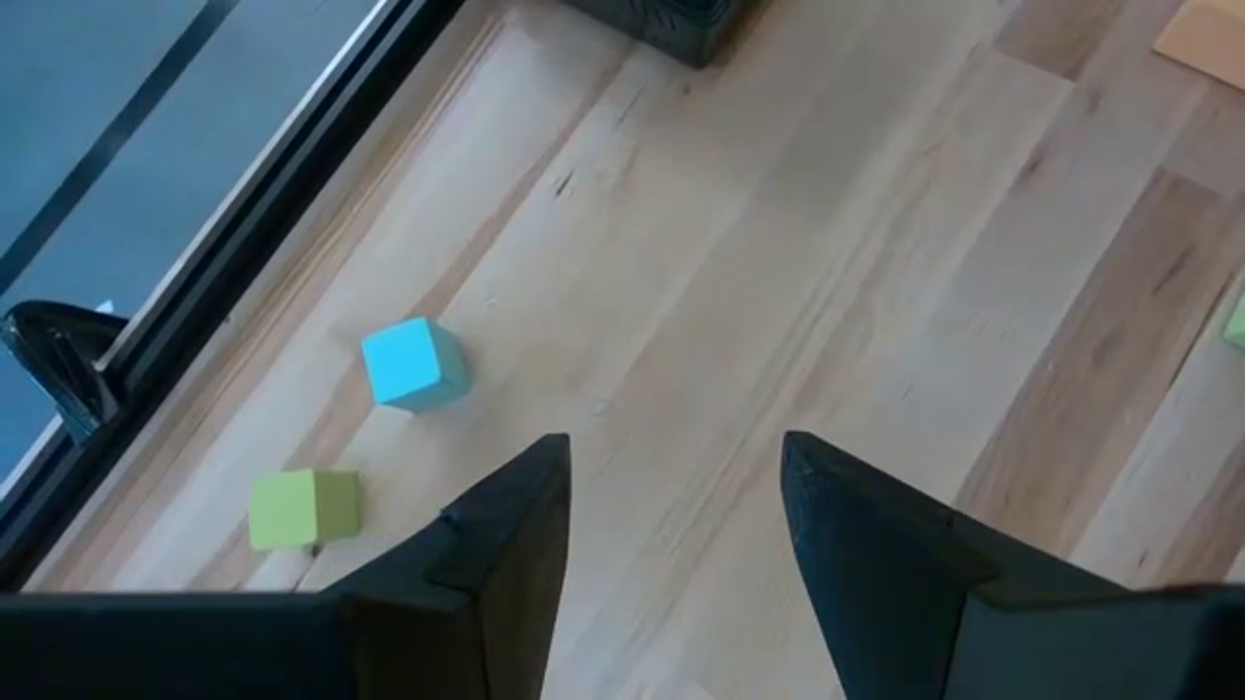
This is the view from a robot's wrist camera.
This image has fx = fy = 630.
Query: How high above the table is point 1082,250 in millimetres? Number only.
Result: 0
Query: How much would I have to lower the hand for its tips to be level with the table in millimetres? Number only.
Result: 153
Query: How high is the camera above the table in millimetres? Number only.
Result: 264
